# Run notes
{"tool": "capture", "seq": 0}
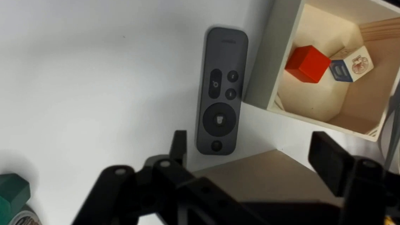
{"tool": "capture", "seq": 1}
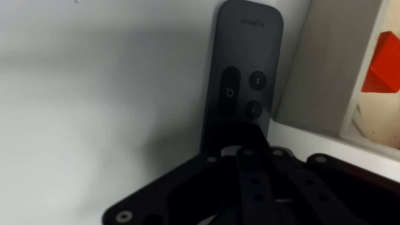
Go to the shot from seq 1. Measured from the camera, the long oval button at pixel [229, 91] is 17.0 centimeters away.
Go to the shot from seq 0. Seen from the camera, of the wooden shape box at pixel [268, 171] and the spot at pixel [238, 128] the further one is the spot at pixel [238, 128].
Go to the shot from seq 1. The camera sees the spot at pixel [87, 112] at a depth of 15.7 centimeters.
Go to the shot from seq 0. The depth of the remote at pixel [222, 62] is 28.3 centimeters.
